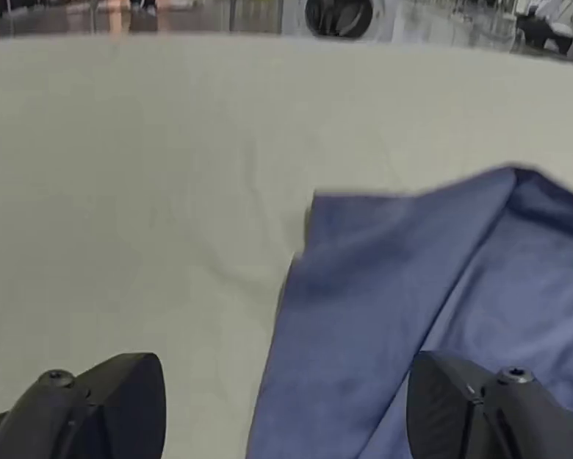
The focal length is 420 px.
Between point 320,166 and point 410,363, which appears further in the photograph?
point 320,166

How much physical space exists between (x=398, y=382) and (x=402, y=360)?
0.02 meters

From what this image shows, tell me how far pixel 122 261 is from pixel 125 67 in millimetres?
531

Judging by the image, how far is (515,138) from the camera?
549mm

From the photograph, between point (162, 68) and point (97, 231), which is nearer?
point (97, 231)

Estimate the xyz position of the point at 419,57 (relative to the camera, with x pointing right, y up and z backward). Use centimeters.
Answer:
(31.0, 39.0, -86.9)

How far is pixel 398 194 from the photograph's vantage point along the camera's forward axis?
1.333 feet

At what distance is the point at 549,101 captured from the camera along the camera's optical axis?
70.5cm

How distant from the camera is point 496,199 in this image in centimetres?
38.0

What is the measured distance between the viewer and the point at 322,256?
33.8 cm

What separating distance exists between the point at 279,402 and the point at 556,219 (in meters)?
0.33

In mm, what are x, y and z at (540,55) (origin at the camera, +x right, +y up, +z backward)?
(2880, 1863, -3829)

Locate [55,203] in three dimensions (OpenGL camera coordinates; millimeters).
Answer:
(-226, 20, -368)

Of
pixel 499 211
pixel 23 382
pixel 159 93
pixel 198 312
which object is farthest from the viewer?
pixel 159 93

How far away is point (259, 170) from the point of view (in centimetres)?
44.4

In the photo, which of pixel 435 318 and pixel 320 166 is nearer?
pixel 435 318

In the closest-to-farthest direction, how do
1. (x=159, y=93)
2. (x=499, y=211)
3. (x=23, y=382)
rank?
(x=23, y=382)
(x=499, y=211)
(x=159, y=93)

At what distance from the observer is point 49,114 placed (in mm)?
523

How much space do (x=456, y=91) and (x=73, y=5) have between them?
605.7 centimetres

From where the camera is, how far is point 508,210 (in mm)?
395

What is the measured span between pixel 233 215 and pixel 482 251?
0.752 feet

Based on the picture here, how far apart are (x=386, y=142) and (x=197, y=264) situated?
1.003ft

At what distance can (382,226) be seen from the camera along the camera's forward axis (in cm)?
36.6
